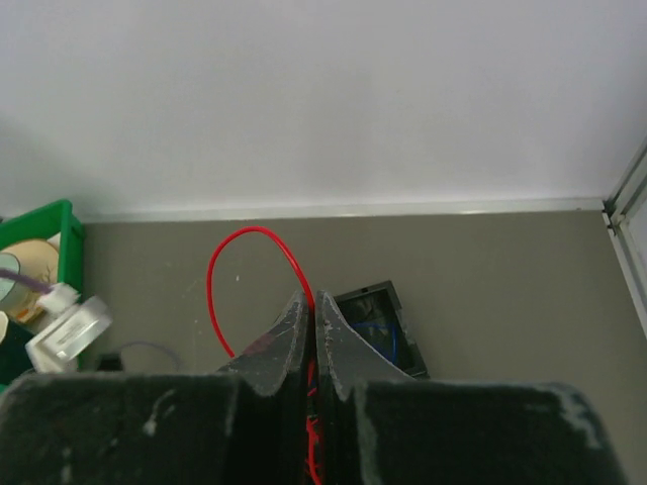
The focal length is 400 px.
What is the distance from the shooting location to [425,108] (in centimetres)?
51.7

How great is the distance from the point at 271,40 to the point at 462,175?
1.103 ft

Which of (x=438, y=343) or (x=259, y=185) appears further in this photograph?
(x=259, y=185)

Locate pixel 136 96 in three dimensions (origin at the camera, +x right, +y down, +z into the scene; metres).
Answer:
(-0.262, -0.210, 0.552)

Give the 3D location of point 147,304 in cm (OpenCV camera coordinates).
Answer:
(-28.4, 9.5, 63.5)

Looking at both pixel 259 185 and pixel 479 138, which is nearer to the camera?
pixel 479 138

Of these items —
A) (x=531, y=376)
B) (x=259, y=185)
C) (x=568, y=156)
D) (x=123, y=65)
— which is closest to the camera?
(x=531, y=376)

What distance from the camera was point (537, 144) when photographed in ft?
1.781

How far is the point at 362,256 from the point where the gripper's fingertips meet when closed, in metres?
0.472

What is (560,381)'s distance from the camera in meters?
0.467

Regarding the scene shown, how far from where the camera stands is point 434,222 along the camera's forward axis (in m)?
0.629

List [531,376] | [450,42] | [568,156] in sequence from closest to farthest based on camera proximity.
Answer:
[450,42] → [531,376] → [568,156]

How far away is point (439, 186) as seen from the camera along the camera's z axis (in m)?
0.628

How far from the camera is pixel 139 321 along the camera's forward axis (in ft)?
2.029

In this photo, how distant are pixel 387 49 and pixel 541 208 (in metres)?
0.350

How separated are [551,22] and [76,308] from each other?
0.522 metres

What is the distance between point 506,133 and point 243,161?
0.391 metres

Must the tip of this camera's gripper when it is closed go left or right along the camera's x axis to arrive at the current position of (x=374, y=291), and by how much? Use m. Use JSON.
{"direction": "right", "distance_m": 0.066}

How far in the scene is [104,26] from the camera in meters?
0.473

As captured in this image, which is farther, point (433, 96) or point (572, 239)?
point (572, 239)

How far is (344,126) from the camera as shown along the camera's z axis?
555 mm

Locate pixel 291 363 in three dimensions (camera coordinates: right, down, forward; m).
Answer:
(-0.007, 0.024, 0.082)

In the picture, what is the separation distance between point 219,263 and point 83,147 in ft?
0.971

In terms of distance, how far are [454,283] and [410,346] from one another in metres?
0.162

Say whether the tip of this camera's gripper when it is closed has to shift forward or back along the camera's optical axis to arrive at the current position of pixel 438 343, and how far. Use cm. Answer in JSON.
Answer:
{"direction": "forward", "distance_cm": 36.8}

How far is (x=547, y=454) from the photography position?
0.100 ft

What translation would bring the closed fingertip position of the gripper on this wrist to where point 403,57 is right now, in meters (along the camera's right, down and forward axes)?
(0.099, -0.243, 0.315)
